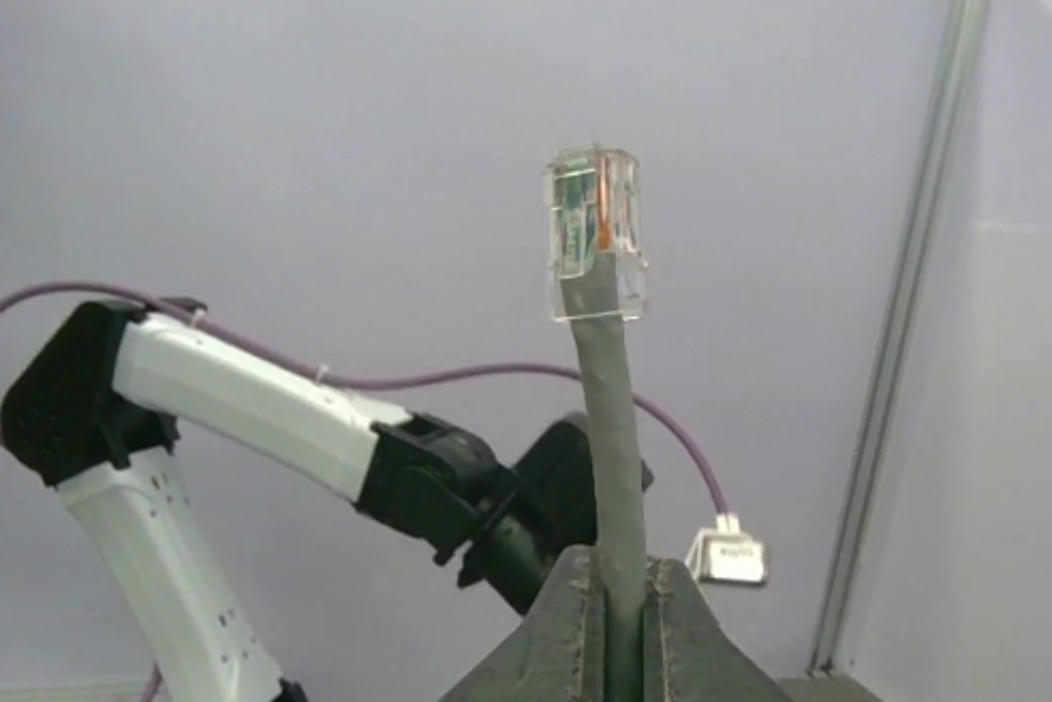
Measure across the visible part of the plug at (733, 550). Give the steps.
True span ≈ 4.7 cm
Opposite edges: (689, 550), (766, 550)
Span in pixels = 766 - 689 = 77 px
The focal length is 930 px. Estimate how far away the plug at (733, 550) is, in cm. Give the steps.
Depth = focal length · true span / span in pixels = 930 · 4.7 / 77 = 56.8 cm
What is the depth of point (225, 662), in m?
0.617
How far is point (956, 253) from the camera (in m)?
1.104
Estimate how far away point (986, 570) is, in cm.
105.0
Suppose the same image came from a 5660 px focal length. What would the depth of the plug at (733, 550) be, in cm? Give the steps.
Depth = focal length · true span / span in pixels = 5660 · 4.7 / 77 = 345.5 cm
